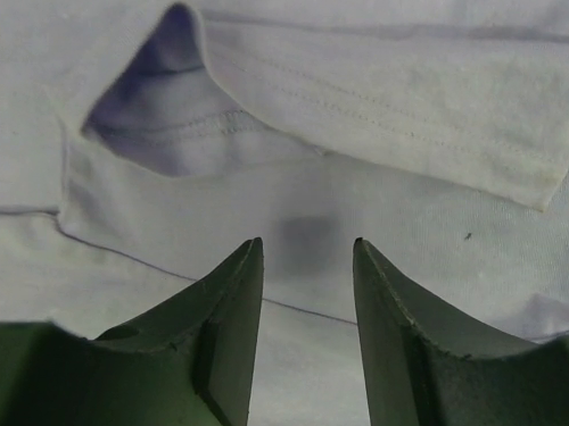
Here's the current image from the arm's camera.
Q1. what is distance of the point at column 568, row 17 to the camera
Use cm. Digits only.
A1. 15.1

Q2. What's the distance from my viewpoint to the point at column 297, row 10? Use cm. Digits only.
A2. 14.7

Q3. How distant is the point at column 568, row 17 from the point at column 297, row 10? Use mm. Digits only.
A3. 98

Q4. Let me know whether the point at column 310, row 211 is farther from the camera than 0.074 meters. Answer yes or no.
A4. yes

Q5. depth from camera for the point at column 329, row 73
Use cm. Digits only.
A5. 15.4

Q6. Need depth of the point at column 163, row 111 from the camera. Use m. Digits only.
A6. 0.156

